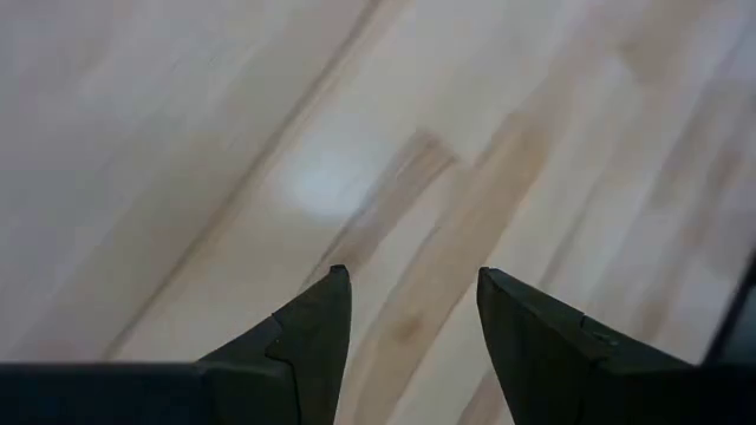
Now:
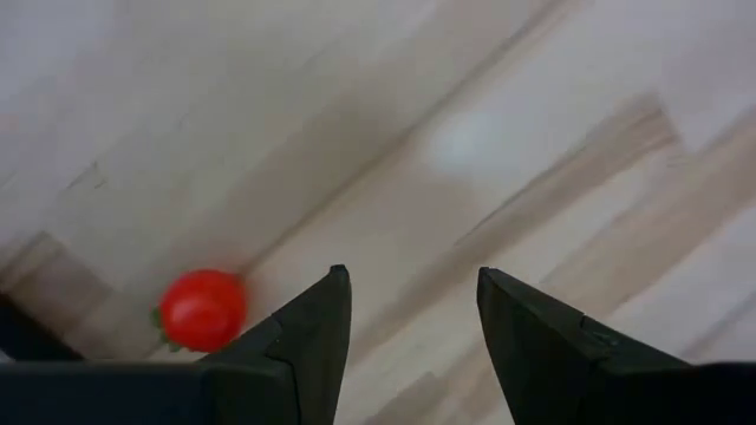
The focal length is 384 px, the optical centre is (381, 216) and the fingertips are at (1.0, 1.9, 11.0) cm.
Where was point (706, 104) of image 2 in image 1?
[467, 129]
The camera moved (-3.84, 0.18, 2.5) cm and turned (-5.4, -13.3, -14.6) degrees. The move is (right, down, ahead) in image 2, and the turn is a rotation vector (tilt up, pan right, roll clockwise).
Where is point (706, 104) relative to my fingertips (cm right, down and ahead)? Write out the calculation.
Match in image 1: (467, 129)
Lens distortion: small
With the camera's turn undone = (467, 129) rotated by (5.4, 13.3, 14.6) degrees = (598, 120)
Parallax in x = 598 - 706 = -108 px
Pixels from centre = 598 - 381 = 217 px
Depth = (focal length * move right - pixels from centre * move ahead) / parallax = (384 * (-3.84) - 217 * 2.5) / (-108) = (-1474.56 - 542.5) / (-108) = -2017.06 / (-108) = 18.7 cm
Right of the camera ≈ 16.1 cm
Down from the camera ≈ -5.5 cm
Offset = (right, down, depth) - fingertips = (16.1, -5.5, 18.7) - (1.0, 1.9, 11.0) = (15.1, -7.4, 7.7) cm
Between the fingers? no
